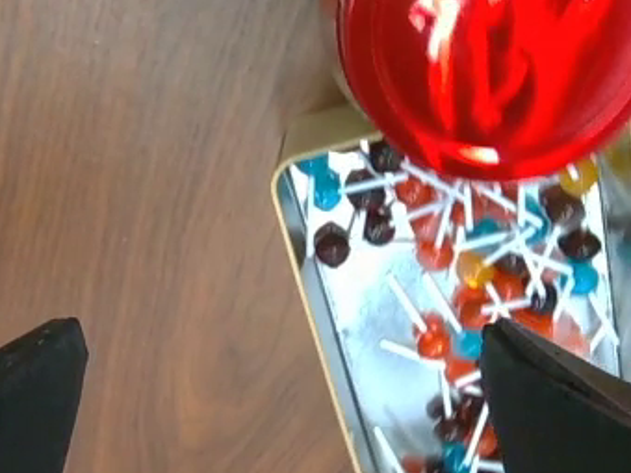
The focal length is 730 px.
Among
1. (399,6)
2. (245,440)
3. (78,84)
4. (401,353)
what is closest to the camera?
(399,6)

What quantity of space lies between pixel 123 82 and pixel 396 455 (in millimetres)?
203

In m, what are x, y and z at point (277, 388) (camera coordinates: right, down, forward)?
(-0.018, 0.069, 0.331)

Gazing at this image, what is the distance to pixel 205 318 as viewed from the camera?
31.7 cm

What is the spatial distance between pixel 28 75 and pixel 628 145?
21.5 cm

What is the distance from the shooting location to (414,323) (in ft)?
1.012

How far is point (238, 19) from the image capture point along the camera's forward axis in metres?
0.265

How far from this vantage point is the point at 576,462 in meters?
0.103

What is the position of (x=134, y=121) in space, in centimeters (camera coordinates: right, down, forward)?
(-7.0, -4.5, 28.2)

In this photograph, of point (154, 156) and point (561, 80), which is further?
point (154, 156)

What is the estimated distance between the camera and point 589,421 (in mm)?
100

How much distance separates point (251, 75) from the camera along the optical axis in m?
0.273

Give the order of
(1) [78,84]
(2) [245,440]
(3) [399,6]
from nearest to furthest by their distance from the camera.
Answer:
1. (3) [399,6]
2. (1) [78,84]
3. (2) [245,440]

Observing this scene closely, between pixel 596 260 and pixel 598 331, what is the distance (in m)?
0.033

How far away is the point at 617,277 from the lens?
11.43 inches

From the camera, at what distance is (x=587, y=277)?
0.292 metres

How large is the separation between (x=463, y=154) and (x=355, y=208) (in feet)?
0.463

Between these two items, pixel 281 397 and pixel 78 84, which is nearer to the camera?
pixel 78 84

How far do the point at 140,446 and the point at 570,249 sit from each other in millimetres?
216

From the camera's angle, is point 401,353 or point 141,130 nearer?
point 141,130

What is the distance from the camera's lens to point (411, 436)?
0.332m

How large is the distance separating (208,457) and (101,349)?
0.075 m

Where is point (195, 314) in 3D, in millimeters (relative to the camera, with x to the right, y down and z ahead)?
(-52, 34, 316)
